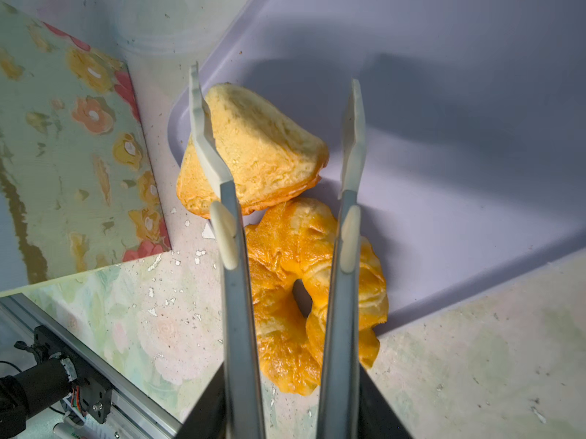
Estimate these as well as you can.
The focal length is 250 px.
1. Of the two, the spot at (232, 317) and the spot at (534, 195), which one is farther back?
The spot at (534, 195)
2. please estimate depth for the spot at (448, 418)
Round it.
About 0.19 meters
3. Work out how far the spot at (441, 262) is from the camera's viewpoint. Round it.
About 0.18 meters
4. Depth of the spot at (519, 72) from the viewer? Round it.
About 0.16 meters
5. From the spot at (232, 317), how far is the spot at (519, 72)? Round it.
About 0.21 meters
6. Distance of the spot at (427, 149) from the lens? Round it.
About 0.18 meters
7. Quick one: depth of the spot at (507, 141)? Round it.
About 0.16 meters
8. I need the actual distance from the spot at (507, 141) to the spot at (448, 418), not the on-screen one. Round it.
About 0.19 meters
